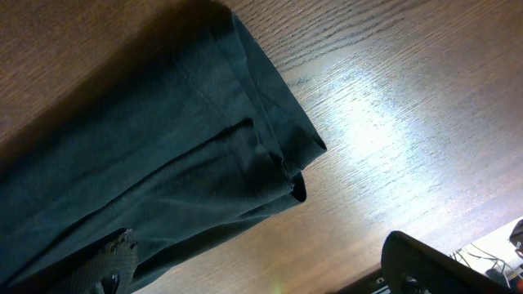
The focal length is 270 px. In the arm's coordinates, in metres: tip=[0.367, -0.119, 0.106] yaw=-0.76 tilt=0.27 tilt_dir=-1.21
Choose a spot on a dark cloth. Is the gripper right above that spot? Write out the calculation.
Dark cloth: at (173, 166)
Spot straight below the gripper: (222, 116)
Error right in the picture: about -0.039 m
Error up in the picture: about -0.037 m
Picture right, in the arm's axes = (cos(yaw), sin(yaw)) = (cos(-0.76), sin(-0.76)) = (0.725, -0.689)
Picture up, in the arm's axes = (-sin(yaw), cos(yaw)) = (0.689, 0.725)
Move = error right * picture right + error up * picture up = -0.039 * (0.725, -0.689) + (-0.037) * (0.689, 0.725) = (-0.054, 0.000) m
New position = tip + move = (0.367, -0.119) + (-0.054, 0.000) = (0.313, -0.119) m
Length of the move = sqrt((-0.054)^2 + 0.000^2) = 0.054 m
Lined up (within 0.02 m)? 0.054 >= 0.02, so no
